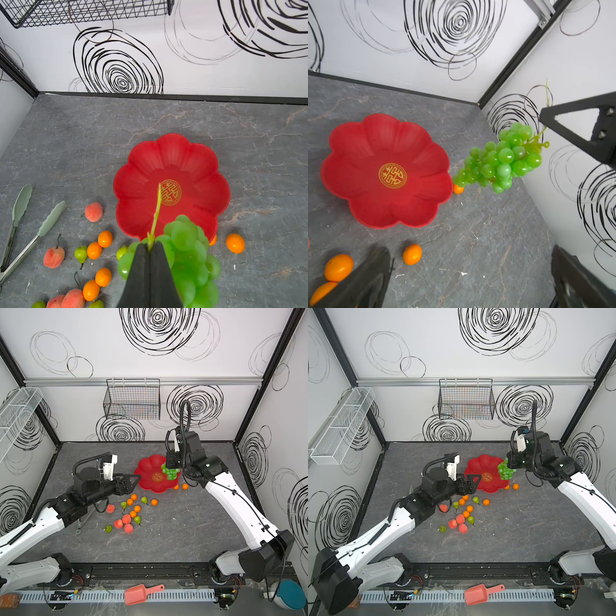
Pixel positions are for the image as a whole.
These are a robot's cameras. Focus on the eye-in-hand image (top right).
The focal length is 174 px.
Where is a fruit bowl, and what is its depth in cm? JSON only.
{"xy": [386, 148], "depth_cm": 41.9}
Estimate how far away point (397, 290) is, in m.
0.29
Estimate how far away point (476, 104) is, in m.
0.86
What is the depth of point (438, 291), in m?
0.33
